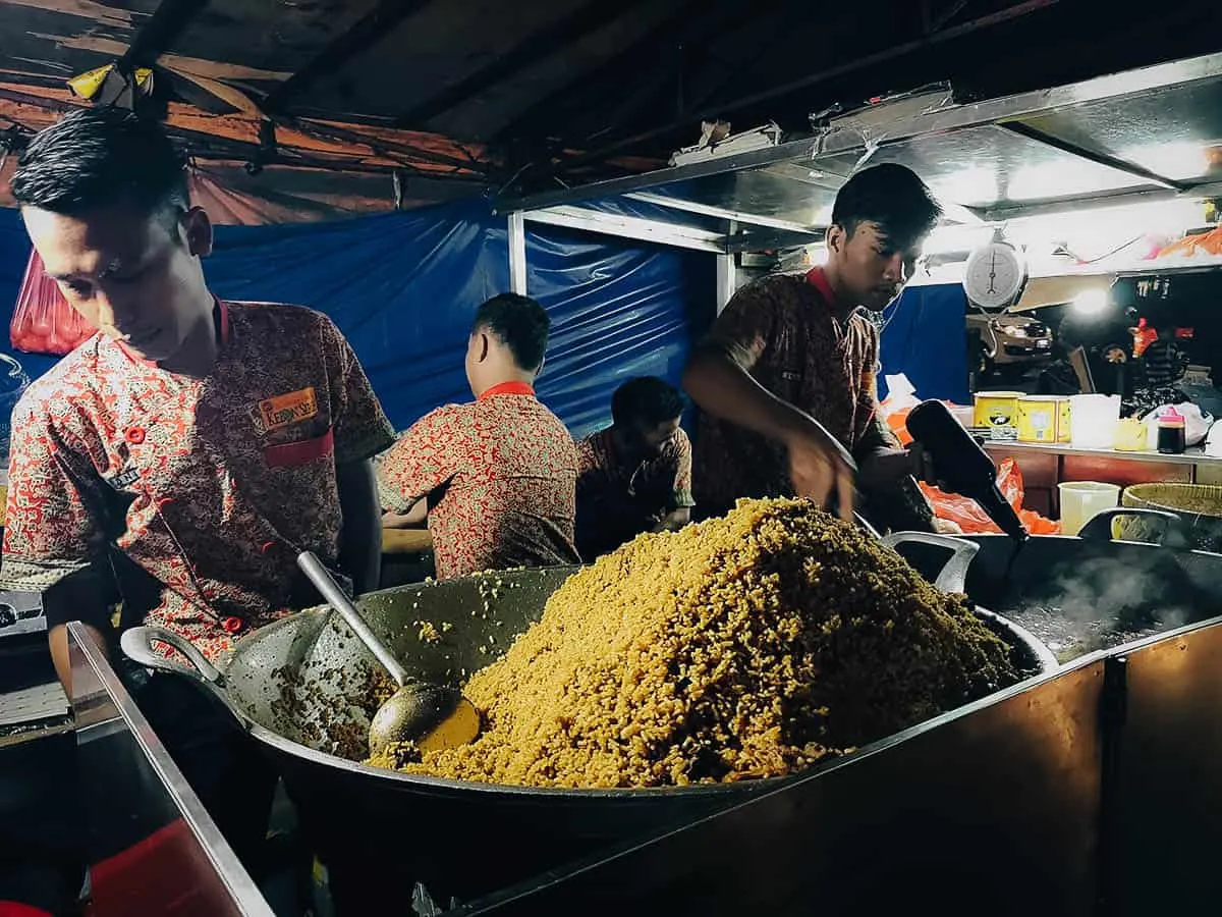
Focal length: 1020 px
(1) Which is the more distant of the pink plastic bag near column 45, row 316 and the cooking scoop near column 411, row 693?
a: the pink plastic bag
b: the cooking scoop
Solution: a
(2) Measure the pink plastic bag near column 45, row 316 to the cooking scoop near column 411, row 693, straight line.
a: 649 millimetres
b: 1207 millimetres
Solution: b
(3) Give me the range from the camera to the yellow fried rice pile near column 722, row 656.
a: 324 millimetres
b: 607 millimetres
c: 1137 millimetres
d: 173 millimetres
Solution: c
